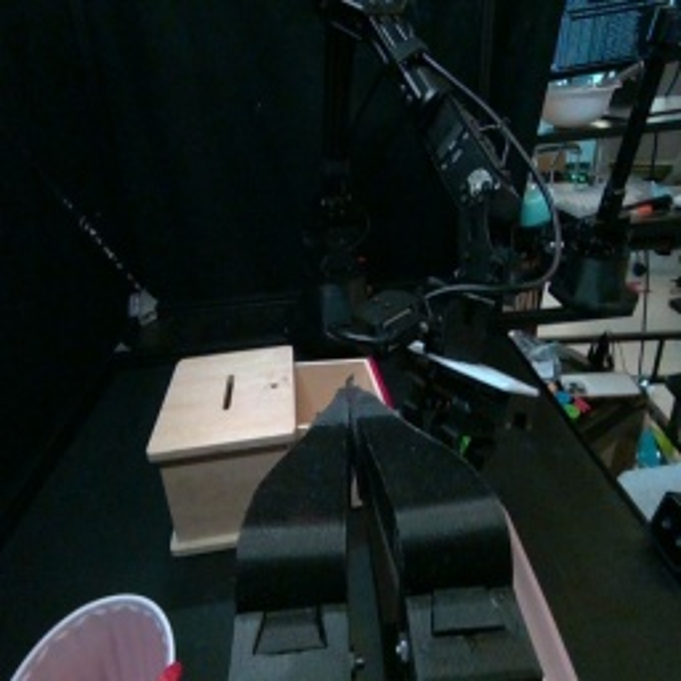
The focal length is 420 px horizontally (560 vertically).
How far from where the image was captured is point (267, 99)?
842mm

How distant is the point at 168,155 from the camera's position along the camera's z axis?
0.869m

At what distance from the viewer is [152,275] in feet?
3.089

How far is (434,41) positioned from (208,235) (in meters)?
0.558

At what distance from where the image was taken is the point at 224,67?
821 mm

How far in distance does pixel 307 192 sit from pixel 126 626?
2.442ft

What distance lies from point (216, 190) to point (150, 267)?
20.5 cm

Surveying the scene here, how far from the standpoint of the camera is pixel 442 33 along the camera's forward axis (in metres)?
0.813

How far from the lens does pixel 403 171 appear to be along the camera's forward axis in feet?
2.914

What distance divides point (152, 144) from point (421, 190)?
0.570 meters

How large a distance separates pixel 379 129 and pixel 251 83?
266 mm

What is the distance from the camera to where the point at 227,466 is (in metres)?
0.415

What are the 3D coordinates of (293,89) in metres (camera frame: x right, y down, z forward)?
(-0.096, -0.384, 0.834)

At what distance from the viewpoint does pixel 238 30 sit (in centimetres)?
79.9

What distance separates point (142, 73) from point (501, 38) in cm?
72.2

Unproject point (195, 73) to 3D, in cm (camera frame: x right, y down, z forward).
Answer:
(-29.0, -40.3, 82.1)

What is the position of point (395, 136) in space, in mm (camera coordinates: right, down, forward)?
(110, -322, 864)

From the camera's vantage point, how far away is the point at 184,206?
0.901 m
